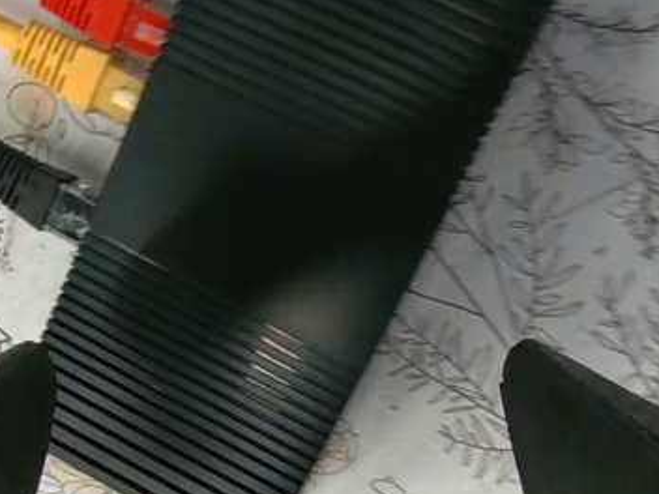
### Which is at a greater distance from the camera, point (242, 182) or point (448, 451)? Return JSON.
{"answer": "point (448, 451)"}

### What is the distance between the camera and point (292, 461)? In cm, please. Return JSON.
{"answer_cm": 16.7}

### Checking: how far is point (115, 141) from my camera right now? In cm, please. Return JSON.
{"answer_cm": 19.1}

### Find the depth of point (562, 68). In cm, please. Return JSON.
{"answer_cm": 17.3}

